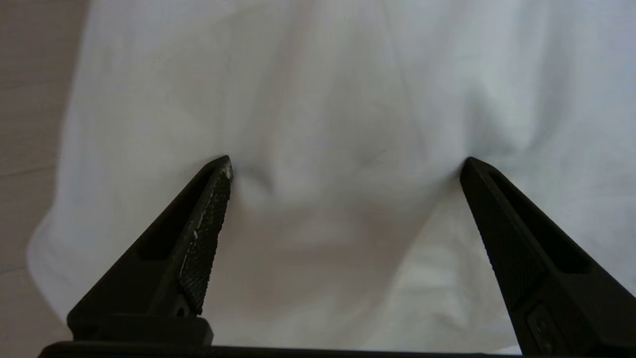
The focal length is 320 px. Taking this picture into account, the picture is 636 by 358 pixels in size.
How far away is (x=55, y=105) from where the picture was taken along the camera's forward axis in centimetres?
67.8

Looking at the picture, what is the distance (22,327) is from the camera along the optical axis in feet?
2.032

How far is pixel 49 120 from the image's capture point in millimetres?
673

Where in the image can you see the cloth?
(348, 90)

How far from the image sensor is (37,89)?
0.681 metres

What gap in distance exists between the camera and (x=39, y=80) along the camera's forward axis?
2.245ft
